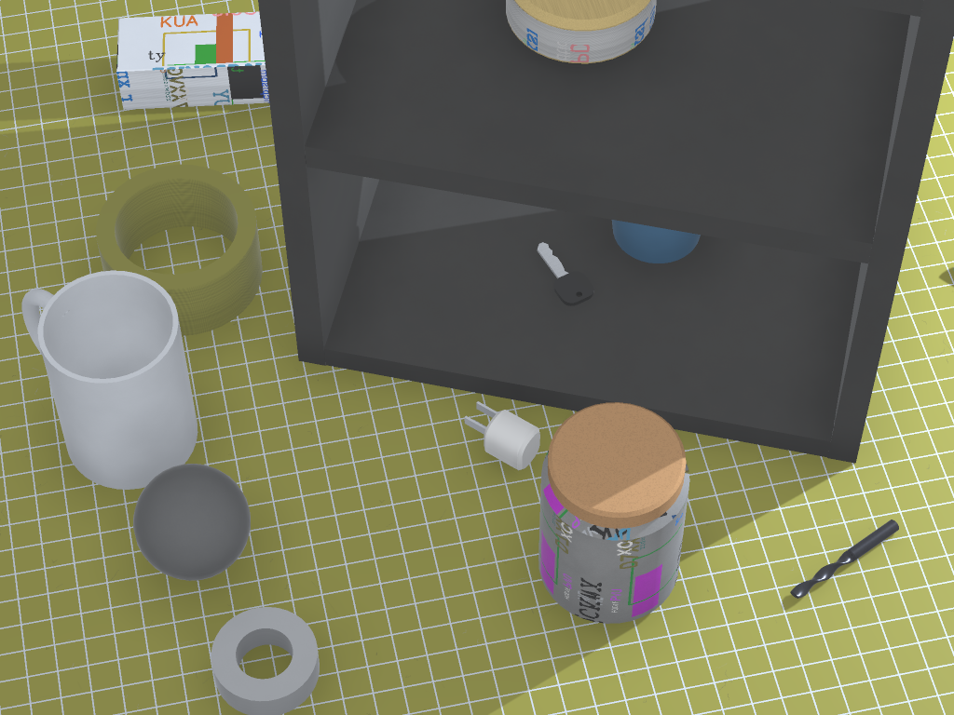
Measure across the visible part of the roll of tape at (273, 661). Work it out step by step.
Actual size ≈ 6.0 cm
Edges: (211, 661), (319, 661)
Size in the image = 319 - 211 = 108 px
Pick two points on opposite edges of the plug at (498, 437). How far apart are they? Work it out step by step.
Actual size ≈ 2.8 cm
Edges: (490, 454), (512, 413)
Size in the image = sqrt((512 - 490)^2 + (454 - 413)^2) = 47 px
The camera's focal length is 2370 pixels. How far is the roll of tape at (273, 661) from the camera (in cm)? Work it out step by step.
Distance = focal length * actual size / size in the image = 2370 * 6.0 / 108 = 131.7 cm
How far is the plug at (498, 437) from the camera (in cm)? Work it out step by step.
Distance = focal length * actual size / size in the image = 2370 * 2.8 / 47 = 141.2 cm
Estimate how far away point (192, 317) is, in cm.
146.0
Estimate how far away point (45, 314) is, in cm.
134.7
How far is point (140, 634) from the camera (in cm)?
135.1
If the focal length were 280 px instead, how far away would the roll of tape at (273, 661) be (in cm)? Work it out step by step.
Distance = focal length * actual size / size in the image = 280 * 6.0 / 108 = 15.6 cm
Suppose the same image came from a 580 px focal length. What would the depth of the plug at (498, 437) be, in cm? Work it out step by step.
Distance = focal length * actual size / size in the image = 580 * 2.8 / 47 = 34.6 cm
